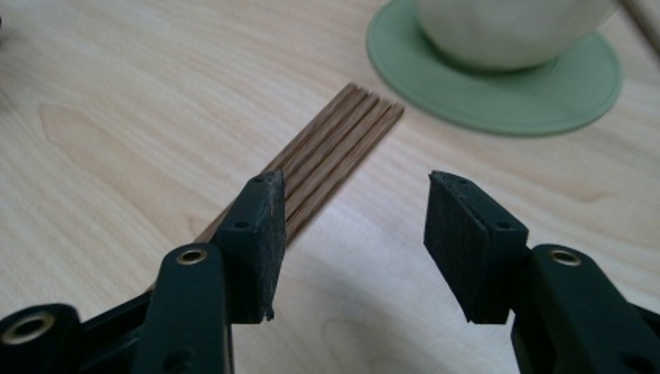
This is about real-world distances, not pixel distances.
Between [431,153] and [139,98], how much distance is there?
0.563ft

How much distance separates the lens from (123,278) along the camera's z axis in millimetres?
140

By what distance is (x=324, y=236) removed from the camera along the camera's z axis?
5.92 inches

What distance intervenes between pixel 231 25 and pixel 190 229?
16.3 cm

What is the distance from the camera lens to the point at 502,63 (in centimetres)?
18.7

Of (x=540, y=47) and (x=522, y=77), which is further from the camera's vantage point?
(x=522, y=77)

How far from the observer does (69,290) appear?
137mm

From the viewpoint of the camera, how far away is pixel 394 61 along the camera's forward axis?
0.213 metres

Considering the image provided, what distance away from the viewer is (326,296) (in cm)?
13.6

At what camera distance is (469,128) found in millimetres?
185

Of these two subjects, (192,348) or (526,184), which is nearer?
(192,348)

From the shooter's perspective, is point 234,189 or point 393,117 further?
point 393,117

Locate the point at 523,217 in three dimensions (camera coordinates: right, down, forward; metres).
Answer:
(0.090, 0.014, 0.156)

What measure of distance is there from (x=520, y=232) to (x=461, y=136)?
0.124 m

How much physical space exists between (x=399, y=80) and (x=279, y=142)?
83mm

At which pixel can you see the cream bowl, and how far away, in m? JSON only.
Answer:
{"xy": [506, 27], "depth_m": 0.162}

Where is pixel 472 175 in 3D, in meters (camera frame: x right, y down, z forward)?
(0.072, -0.006, 0.169)

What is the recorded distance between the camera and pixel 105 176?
0.168 metres
